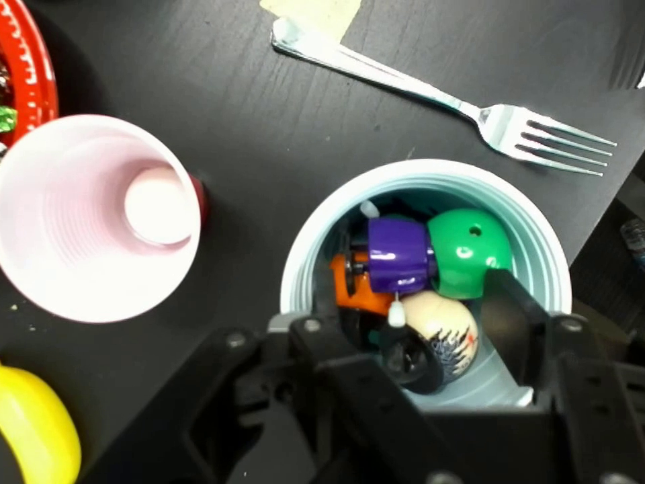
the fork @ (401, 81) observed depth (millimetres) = 273
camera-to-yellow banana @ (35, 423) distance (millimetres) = 269
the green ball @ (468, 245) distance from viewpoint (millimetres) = 171
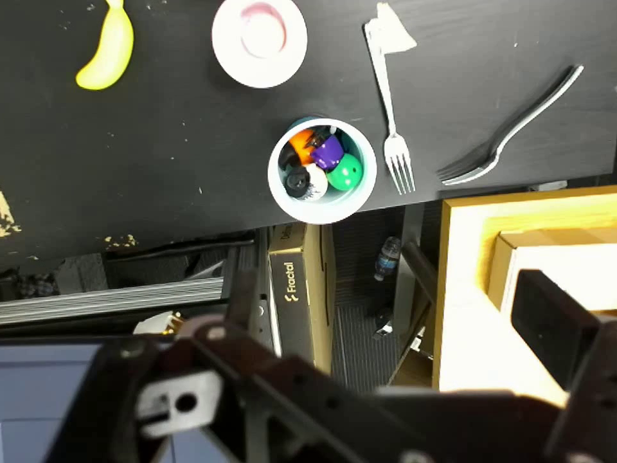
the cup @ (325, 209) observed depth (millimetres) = 448
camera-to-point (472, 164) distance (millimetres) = 565
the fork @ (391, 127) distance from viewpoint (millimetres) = 532
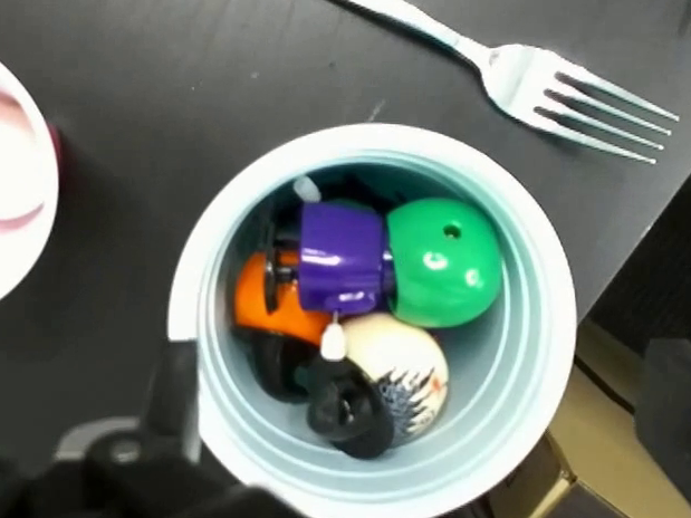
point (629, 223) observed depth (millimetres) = 324
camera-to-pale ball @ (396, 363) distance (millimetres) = 210
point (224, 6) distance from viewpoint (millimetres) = 299
